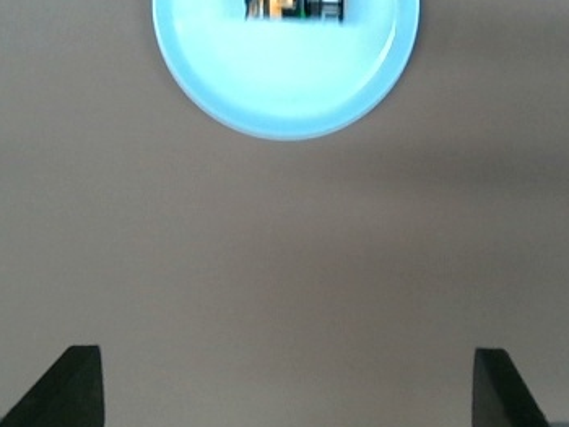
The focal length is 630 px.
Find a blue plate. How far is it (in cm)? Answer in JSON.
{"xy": [286, 80], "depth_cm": 46.6}
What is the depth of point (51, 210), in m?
0.49
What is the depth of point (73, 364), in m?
0.14
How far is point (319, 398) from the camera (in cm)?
54.2
